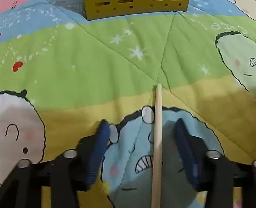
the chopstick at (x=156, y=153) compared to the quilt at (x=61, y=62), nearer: The chopstick
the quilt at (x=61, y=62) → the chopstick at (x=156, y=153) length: 4.9 in
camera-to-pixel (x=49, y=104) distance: 5.3 in
